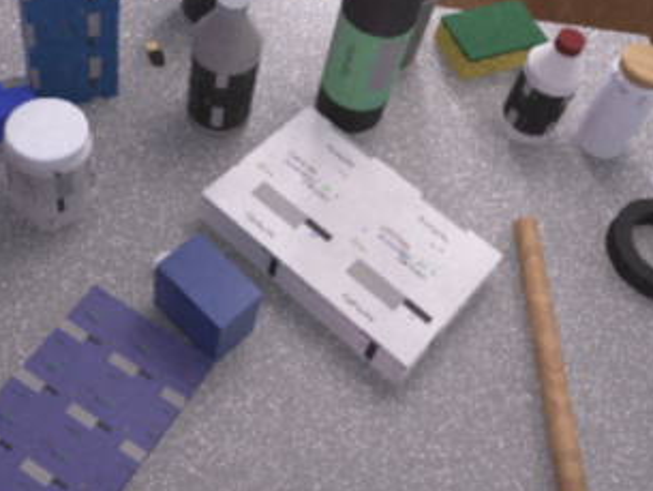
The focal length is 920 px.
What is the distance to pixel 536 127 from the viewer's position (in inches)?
39.47

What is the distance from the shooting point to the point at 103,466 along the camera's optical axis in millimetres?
759

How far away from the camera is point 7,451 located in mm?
751

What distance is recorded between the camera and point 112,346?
0.810 m

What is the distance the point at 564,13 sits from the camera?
213.8 cm

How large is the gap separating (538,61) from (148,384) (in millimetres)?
507

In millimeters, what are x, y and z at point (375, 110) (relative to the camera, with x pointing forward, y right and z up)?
(968, 52, 143)

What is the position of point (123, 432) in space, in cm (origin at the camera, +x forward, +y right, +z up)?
(77.5, -16.7, -15.1)

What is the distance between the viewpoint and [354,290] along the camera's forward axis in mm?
844

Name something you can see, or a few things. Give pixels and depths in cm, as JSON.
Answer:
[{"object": "bottle", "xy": [377, 16], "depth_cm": 84.1}, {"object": "jar", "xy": [624, 99], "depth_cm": 95.0}]

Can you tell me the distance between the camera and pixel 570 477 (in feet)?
2.655

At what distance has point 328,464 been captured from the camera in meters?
0.802
